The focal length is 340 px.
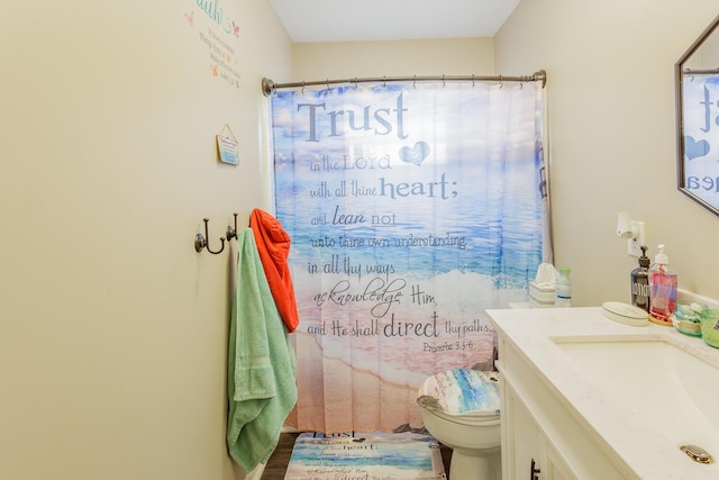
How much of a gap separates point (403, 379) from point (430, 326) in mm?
312

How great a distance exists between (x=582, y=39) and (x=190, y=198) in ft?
5.20

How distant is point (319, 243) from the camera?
1.71 meters

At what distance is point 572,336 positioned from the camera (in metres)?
0.91

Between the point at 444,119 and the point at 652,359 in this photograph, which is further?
the point at 444,119

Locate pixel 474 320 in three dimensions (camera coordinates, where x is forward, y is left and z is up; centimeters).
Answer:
(171, -58, -40)

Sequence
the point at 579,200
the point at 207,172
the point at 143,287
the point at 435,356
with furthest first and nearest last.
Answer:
1. the point at 435,356
2. the point at 579,200
3. the point at 207,172
4. the point at 143,287

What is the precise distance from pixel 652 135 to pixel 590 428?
3.17ft

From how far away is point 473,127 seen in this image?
1.66 metres

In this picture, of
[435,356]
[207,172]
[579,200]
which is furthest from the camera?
[435,356]

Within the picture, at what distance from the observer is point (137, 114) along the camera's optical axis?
2.66ft

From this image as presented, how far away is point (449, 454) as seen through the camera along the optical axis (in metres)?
1.77

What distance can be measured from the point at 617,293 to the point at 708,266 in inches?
14.5

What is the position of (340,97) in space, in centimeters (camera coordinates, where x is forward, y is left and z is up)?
(166, 9, 69)

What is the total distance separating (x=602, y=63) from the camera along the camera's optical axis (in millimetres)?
1266

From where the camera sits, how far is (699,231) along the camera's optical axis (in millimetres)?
926

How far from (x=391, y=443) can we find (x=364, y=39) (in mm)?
2514

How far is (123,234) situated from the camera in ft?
2.50

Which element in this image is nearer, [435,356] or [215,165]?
[215,165]

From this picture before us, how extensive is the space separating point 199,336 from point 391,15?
202cm

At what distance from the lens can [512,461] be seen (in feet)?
3.30

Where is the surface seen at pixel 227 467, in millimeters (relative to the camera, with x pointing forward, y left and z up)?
(1317, 506, -871)

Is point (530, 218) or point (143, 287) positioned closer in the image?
point (143, 287)
